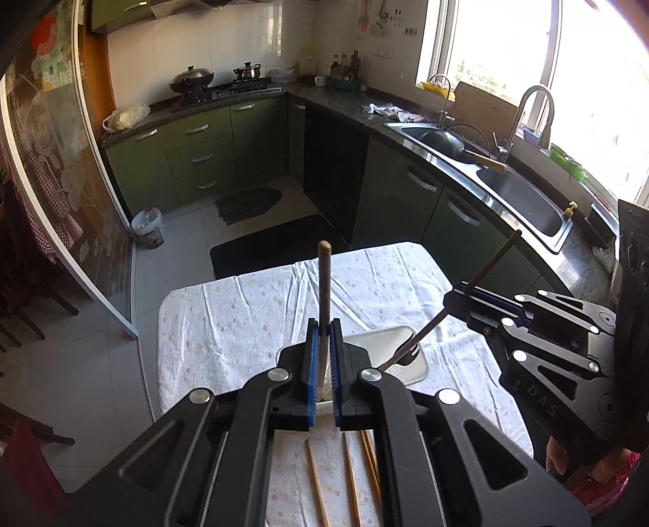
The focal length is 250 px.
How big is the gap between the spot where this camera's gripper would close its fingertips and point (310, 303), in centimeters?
31.7

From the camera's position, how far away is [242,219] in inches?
66.15

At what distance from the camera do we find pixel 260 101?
4.423 feet

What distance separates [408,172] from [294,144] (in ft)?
3.587

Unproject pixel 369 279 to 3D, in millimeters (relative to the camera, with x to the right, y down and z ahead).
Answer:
(92, 27, 487)

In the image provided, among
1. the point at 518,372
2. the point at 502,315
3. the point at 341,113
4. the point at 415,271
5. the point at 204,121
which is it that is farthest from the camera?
the point at 204,121

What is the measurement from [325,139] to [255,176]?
0.788m

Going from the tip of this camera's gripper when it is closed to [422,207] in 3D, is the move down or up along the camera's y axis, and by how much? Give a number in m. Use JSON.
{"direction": "up", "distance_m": 0.239}

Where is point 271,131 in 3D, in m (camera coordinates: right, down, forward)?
(-0.359, -0.954, 1.568)

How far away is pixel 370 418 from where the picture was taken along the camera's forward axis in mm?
66

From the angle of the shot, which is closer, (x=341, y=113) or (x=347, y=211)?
(x=341, y=113)

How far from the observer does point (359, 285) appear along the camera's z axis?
0.478 metres

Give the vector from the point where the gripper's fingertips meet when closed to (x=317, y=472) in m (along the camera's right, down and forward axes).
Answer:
(-0.007, 0.255, 0.130)

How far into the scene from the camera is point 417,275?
0.501 meters

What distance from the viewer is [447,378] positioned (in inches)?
14.05

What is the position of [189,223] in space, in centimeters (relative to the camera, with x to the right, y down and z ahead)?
(-98.0, -31.5, 164.2)

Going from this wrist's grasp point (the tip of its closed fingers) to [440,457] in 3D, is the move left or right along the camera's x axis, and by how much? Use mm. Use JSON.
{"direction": "right", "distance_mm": 34}

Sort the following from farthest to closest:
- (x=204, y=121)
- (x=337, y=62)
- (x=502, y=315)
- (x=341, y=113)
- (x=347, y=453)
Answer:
(x=337, y=62)
(x=204, y=121)
(x=341, y=113)
(x=347, y=453)
(x=502, y=315)

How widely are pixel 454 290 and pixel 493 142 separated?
1023mm

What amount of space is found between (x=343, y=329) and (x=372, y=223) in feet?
2.690

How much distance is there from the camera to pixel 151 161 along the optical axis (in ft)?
4.112

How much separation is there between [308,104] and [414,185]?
85.6 centimetres

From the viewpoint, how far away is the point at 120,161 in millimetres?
1102

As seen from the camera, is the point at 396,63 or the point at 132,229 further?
the point at 132,229

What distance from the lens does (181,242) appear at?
4.951 ft

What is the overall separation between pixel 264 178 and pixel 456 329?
1.803 meters
